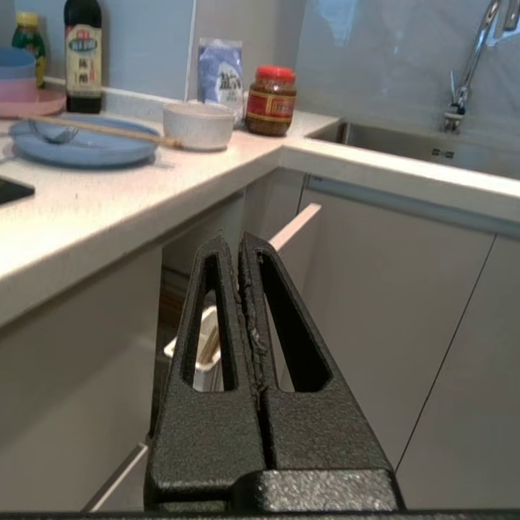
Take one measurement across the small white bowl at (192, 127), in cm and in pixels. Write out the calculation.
Real size ≈ 10.4 cm
Endpoints: (164, 127), (232, 127)
Apparent size = 232 - 164 = 68 px
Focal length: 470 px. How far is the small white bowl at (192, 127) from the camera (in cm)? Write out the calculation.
Depth = focal length * real size / apparent size = 470 * 10.4 / 68 = 71.9 cm
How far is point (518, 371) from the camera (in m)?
0.790
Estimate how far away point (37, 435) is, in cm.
48.0
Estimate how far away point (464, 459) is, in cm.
89.8
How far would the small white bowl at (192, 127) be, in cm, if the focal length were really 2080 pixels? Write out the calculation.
Depth = focal length * real size / apparent size = 2080 * 10.4 / 68 = 318.1 cm
